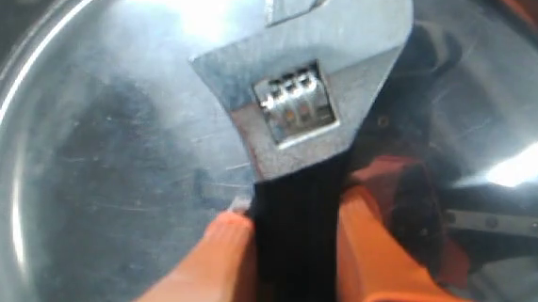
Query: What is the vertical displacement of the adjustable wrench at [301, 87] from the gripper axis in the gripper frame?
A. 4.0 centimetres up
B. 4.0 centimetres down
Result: A. 4.0 centimetres up
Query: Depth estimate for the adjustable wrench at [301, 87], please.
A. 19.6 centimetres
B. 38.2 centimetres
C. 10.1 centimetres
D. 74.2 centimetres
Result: C. 10.1 centimetres
